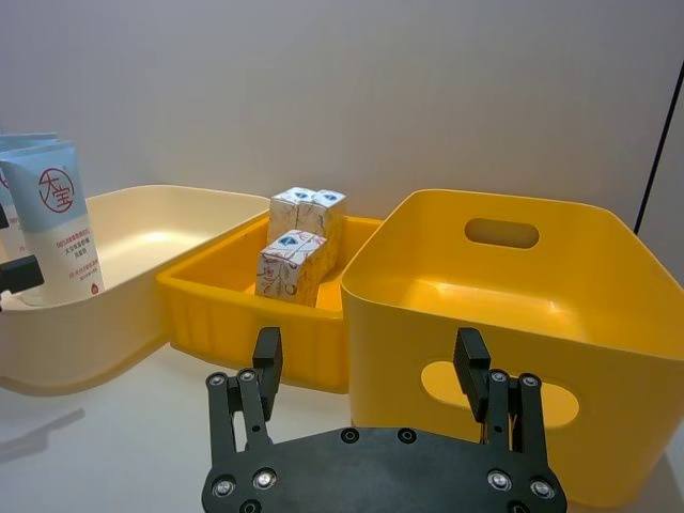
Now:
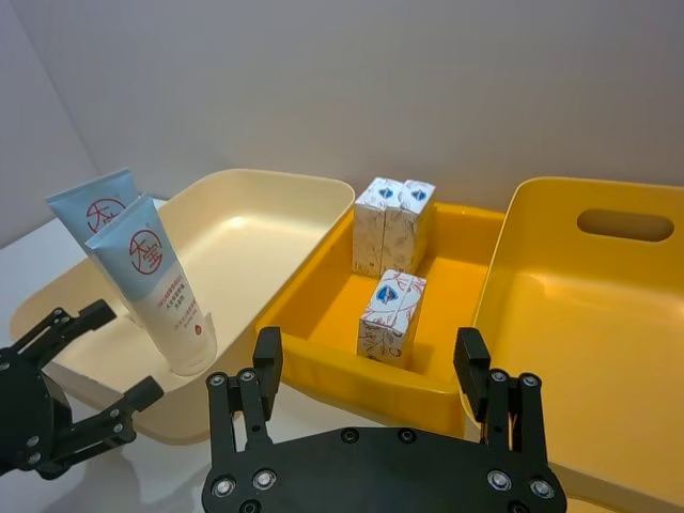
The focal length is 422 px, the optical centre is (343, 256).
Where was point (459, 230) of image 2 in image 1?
[365, 239]
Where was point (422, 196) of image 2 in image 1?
[333, 198]
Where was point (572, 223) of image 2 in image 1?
[460, 232]
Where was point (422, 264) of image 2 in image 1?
[332, 272]
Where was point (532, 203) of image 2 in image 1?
[427, 211]
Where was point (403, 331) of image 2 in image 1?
[298, 263]
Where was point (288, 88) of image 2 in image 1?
[223, 108]
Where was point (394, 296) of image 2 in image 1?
[295, 242]
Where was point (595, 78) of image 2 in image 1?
[470, 107]
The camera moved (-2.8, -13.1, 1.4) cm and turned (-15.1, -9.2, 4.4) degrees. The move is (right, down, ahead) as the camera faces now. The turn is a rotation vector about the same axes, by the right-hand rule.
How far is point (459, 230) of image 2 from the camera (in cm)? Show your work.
Match in image 1: (365, 239)
Lens distortion: small
Corrected for the turn = (365, 239) rotated by (15.1, 9.2, -4.4) degrees = (431, 117)
Shift in y = 117 - 230 = -113 px
Pixels from centre = 117 - 256 = -139 px
Depth = (focal length * move down - pixels from centre * move ahead) / shift = (422 * (-13.1) - (-139) * 1.4) / (-113) = (-5528.2 - (-194.6)) / (-113) = -5333.6 / (-113) = 47.2 cm
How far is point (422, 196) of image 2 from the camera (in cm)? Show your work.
Match in image 1: (333, 198)
Lens distortion: small
Corrected for the turn = (333, 198) rotated by (15.1, 9.2, -4.4) degrees = (394, 75)
Shift in y = 75 - 196 = -121 px
Pixels from centre = 75 - 256 = -181 px
Depth = (focal length * move down - pixels from centre * move ahead) / shift = (422 * (-13.1) - (-181) * 1.4) / (-121) = (-5528.2 - (-253.4)) / (-121) = -5274.8 / (-121) = 43.6 cm
